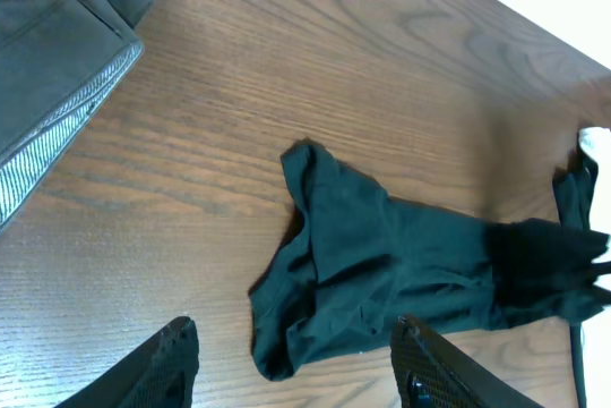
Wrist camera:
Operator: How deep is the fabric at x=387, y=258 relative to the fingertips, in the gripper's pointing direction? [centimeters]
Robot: 25.2 centimeters
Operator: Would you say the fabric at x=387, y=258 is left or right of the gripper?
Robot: right
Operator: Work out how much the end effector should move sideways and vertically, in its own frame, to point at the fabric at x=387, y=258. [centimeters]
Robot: 9.6 centimeters right; 15.0 centimeters down
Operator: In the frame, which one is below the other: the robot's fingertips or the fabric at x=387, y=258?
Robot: the robot's fingertips
